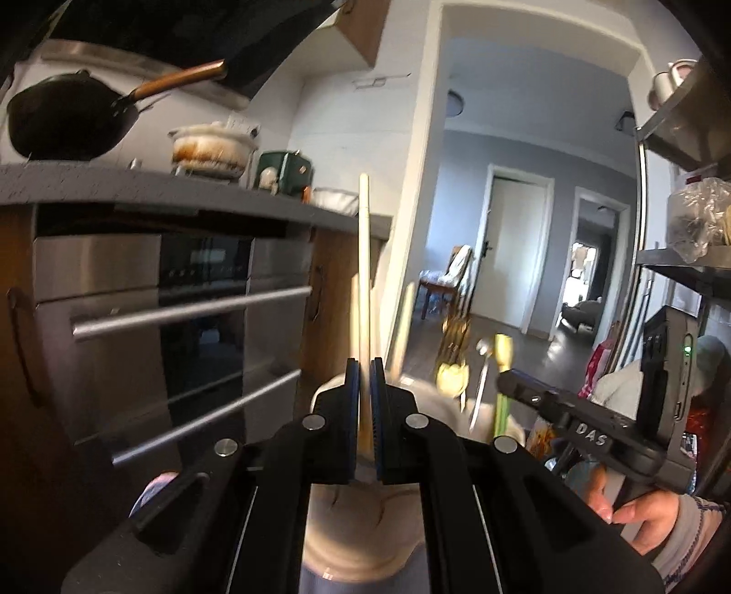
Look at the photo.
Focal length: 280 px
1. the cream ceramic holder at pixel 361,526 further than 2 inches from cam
Yes.
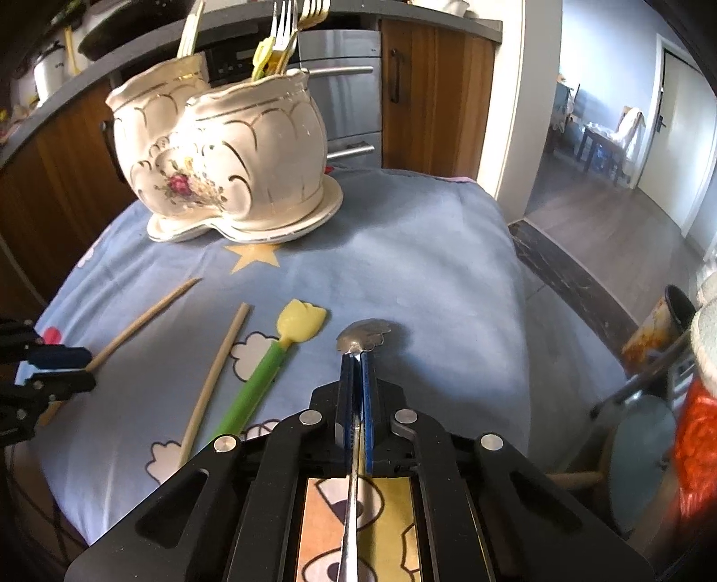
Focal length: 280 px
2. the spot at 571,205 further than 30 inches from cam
Yes.
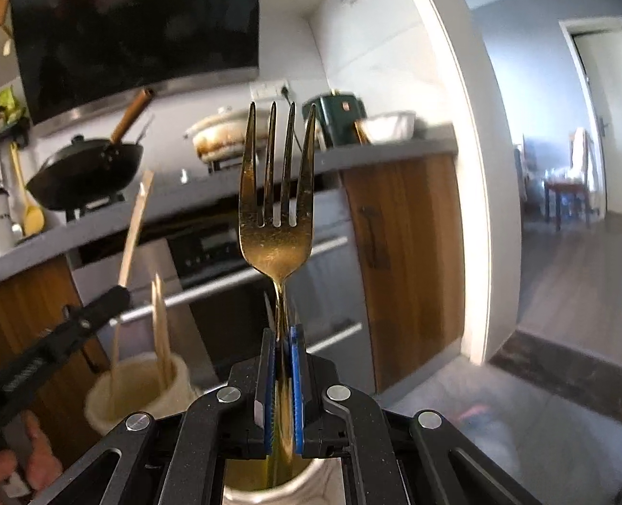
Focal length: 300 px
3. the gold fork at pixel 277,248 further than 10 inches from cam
No.
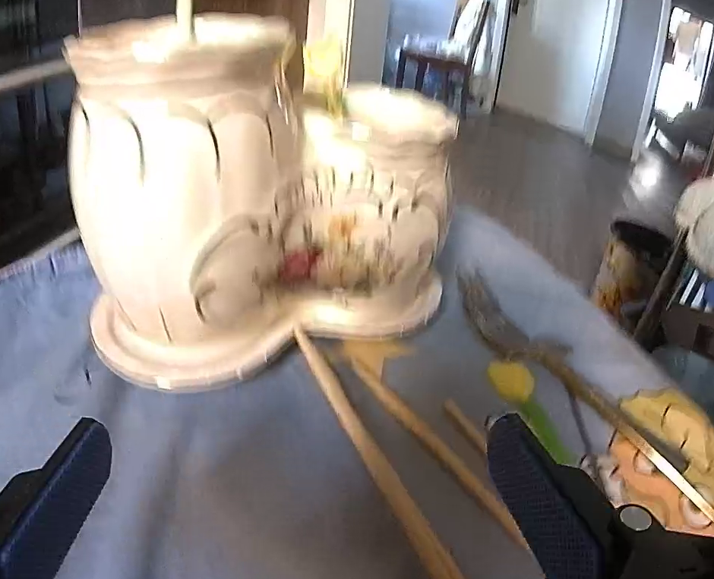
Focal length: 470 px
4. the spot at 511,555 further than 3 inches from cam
Yes.
